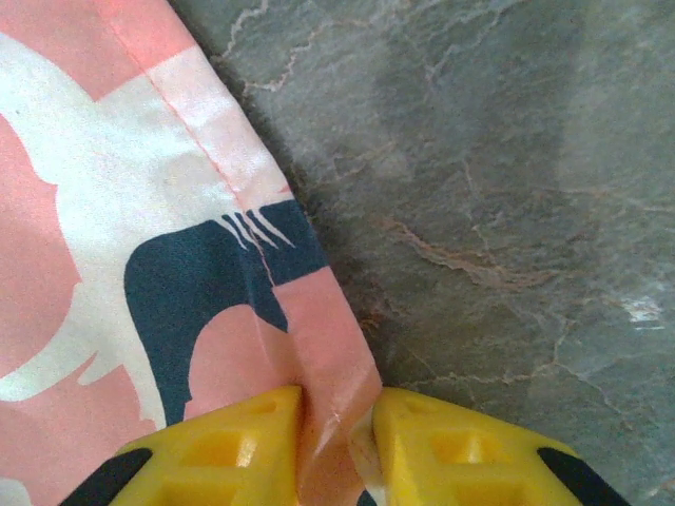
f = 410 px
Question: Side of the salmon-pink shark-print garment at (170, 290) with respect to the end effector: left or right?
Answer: Left.

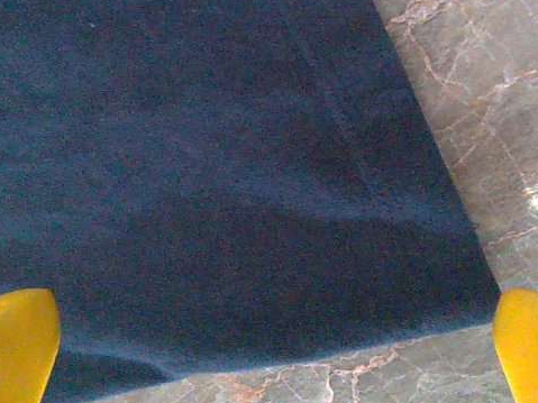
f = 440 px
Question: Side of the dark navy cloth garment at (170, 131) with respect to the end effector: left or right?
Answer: Left.

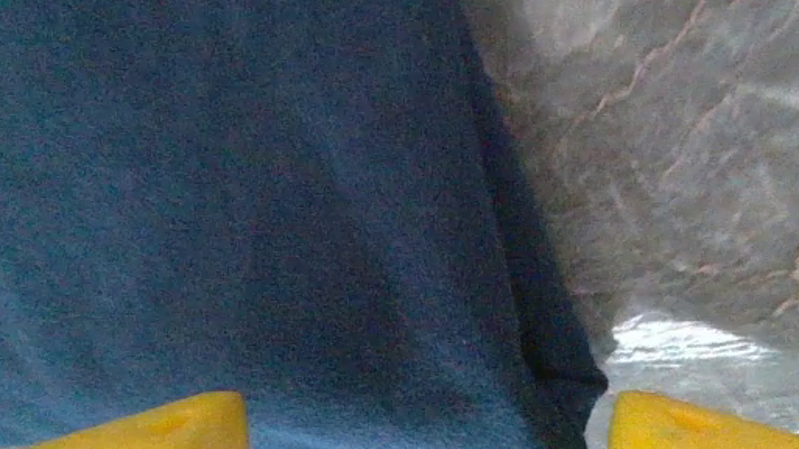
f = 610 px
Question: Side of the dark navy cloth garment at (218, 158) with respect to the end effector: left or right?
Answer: Left.

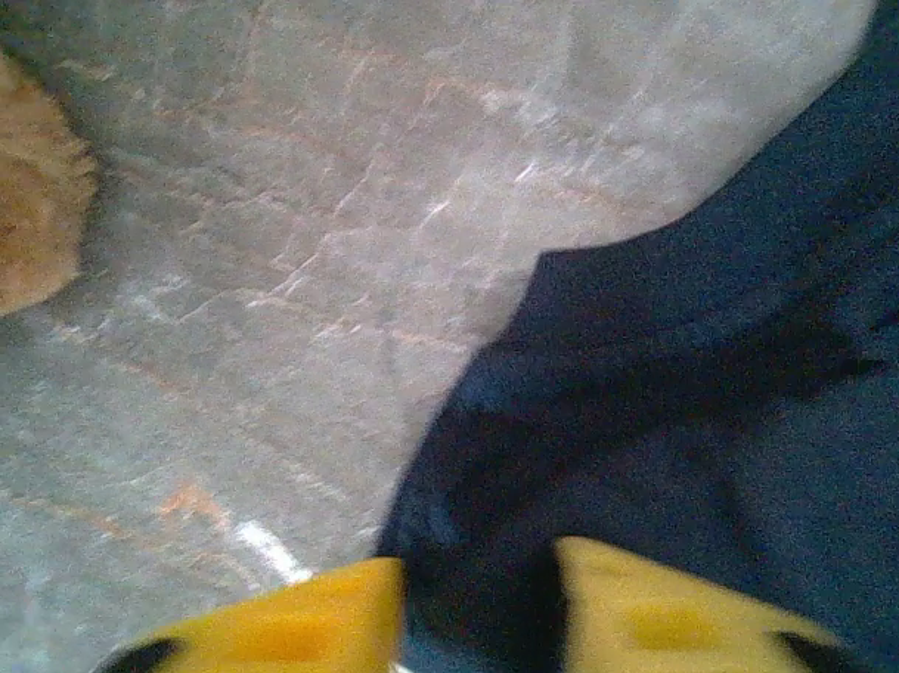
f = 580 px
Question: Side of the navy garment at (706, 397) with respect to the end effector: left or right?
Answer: Right.

